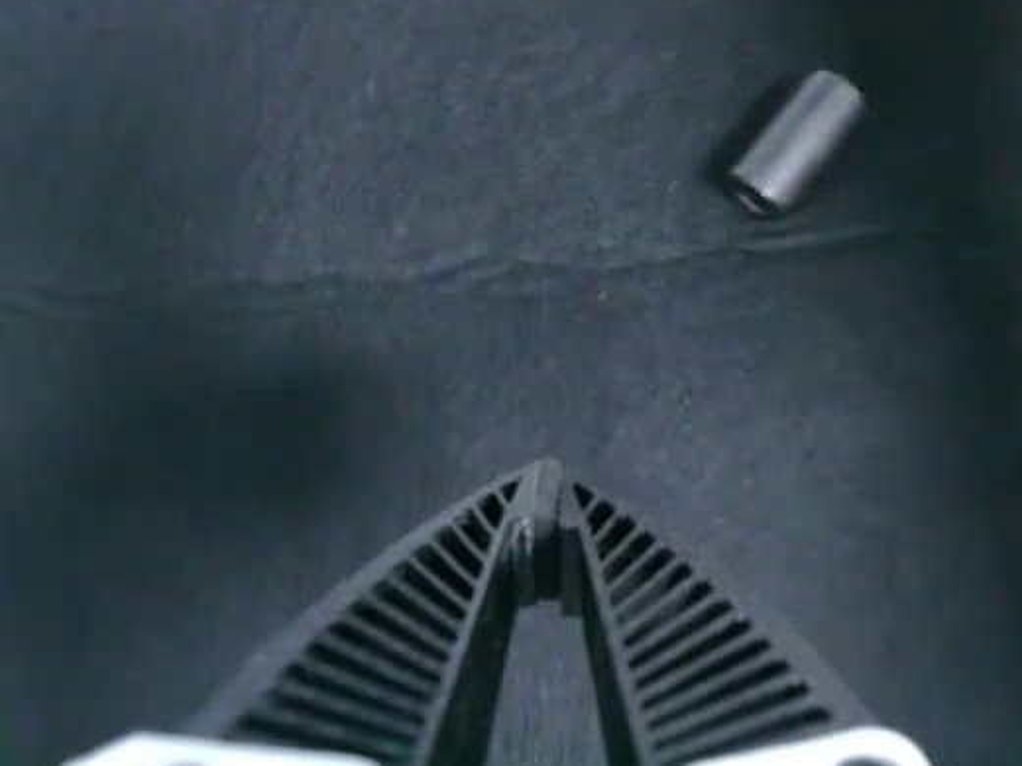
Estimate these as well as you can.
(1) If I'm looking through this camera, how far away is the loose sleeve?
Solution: 214 millimeters
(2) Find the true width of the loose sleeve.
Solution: 18 millimeters
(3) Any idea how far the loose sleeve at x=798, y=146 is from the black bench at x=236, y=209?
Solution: 142 millimeters
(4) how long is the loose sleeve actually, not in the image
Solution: 39 millimeters
